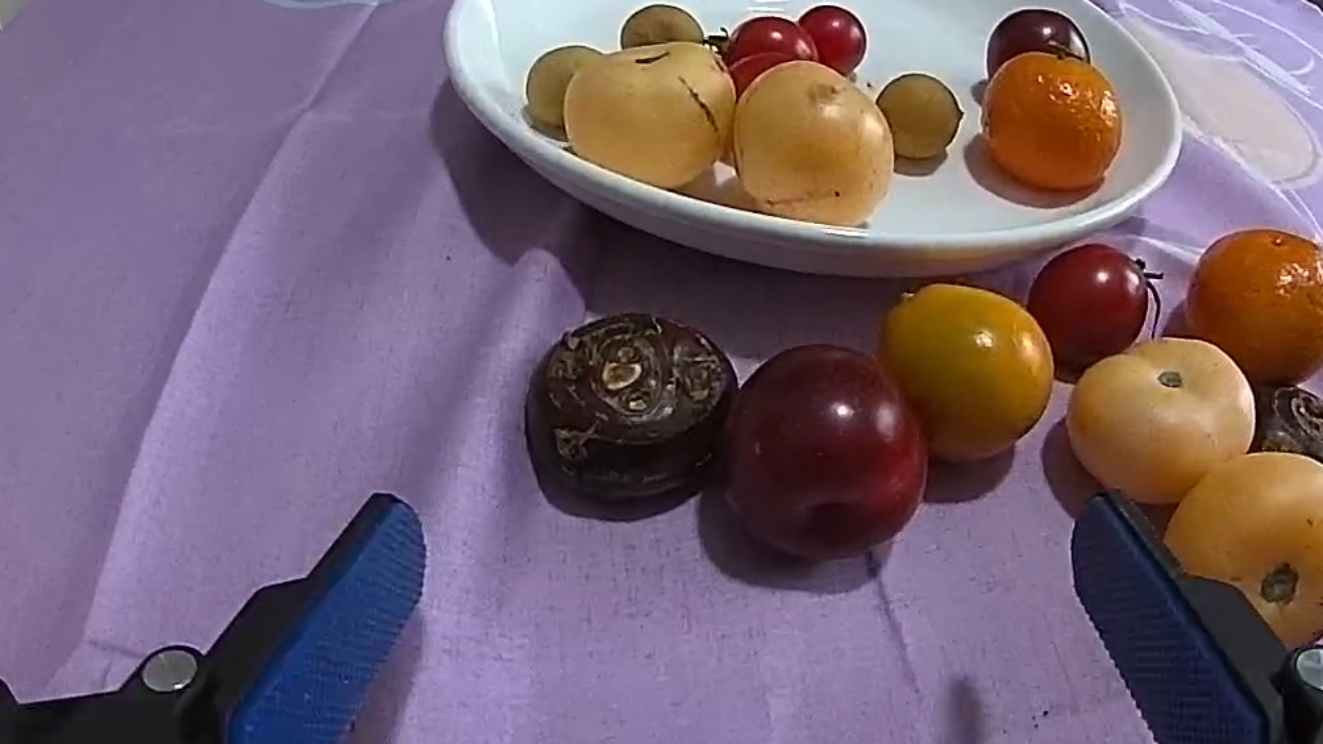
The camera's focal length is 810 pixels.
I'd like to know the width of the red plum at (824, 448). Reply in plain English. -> About 3.8 centimetres.
